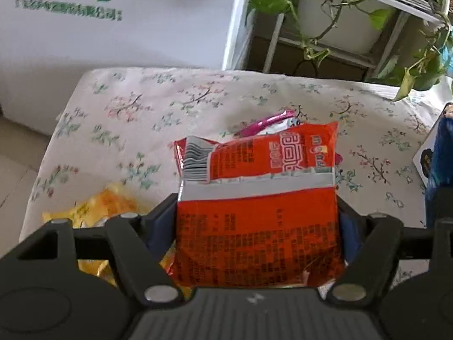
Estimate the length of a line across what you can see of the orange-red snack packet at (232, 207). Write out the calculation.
True size ≈ 6.5 cm
Opposite edges: (177, 209), (336, 204)
Size in the image = sqrt((336 - 177)^2 + (209 - 204)^2) = 159 px
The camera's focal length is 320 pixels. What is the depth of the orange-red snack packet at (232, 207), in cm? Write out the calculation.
Distance = focal length * true size / size in the image = 320 * 6.5 / 159 = 13.1 cm
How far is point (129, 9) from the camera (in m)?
0.383
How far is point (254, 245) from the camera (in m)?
0.117
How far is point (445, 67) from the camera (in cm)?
49.3
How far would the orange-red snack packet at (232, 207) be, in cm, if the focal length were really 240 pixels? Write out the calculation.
Distance = focal length * true size / size in the image = 240 * 6.5 / 159 = 9.8 cm
